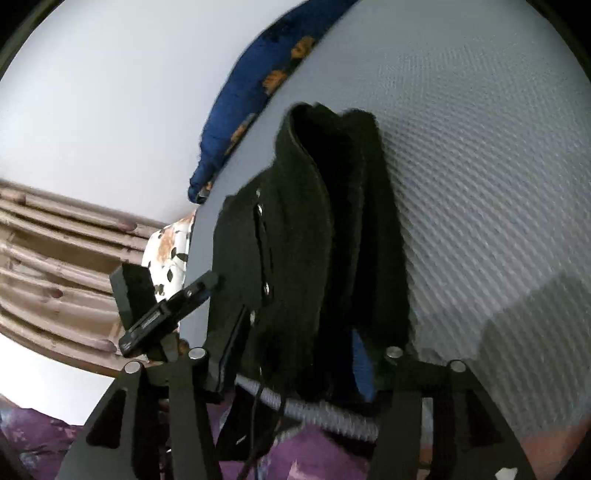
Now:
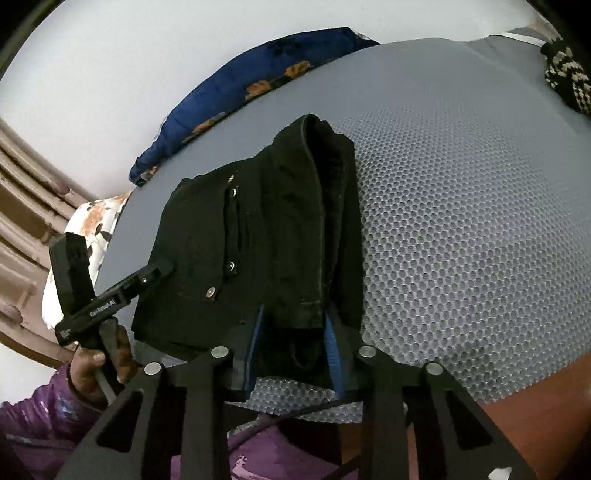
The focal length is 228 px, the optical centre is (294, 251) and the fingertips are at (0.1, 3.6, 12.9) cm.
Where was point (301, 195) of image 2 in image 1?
[306, 201]
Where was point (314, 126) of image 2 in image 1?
[306, 116]
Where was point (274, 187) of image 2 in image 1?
[286, 197]
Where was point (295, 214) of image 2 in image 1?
[304, 222]
